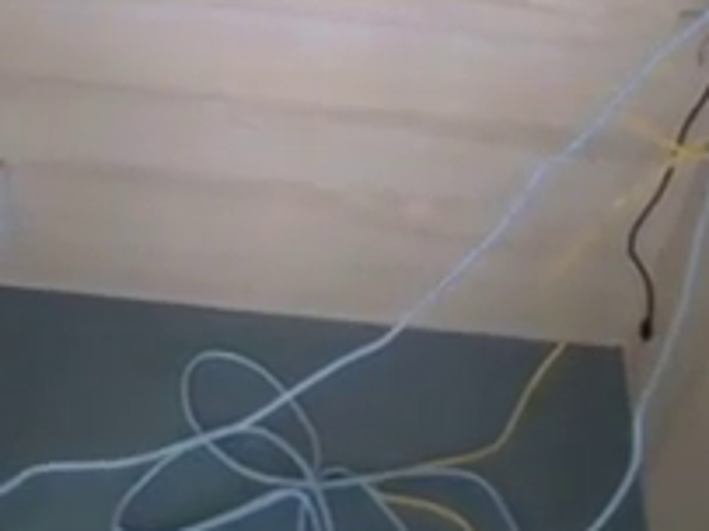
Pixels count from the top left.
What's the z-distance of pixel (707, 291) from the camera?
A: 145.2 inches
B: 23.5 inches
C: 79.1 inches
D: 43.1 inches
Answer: D
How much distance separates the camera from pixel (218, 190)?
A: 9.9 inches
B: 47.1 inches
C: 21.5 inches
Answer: B
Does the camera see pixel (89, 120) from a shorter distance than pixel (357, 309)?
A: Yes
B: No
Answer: A
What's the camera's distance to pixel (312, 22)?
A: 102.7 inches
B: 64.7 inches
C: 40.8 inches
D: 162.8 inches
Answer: C
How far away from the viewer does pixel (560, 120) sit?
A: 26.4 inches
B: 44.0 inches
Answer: B
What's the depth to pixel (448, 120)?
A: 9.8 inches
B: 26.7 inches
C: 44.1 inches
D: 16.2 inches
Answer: C
